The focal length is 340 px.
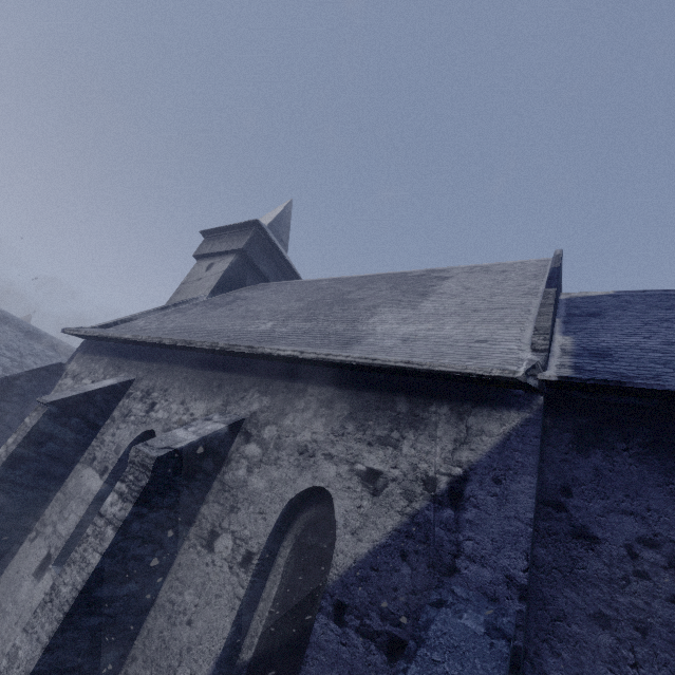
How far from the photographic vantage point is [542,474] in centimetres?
374

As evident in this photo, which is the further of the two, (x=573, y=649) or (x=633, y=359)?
(x=633, y=359)

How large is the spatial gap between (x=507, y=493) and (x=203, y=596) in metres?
4.01

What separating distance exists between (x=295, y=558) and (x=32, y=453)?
6144 millimetres

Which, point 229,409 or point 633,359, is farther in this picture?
point 229,409

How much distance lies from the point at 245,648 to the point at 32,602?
4.42 meters

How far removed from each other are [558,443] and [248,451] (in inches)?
168

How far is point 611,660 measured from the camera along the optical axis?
2808 millimetres

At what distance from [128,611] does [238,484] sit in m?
1.94

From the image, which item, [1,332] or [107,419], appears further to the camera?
[1,332]

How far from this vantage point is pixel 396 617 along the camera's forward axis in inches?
131

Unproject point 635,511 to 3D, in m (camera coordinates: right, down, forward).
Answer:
(2.84, 1.67, 3.23)

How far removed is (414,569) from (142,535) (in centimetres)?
356

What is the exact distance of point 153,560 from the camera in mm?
4637

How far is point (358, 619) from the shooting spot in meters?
3.47

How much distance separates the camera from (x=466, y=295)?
24.9 feet

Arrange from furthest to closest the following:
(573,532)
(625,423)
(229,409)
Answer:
(229,409) → (625,423) → (573,532)

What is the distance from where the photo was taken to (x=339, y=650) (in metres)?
3.39

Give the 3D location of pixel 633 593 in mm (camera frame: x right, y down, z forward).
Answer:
(2583, 2235, 2957)

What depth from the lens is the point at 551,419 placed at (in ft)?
13.1

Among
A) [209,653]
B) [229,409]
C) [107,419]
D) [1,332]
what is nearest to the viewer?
[209,653]

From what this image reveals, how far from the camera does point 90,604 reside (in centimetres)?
402

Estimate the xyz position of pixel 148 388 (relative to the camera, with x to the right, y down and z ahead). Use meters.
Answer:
(-4.42, 1.18, 7.87)
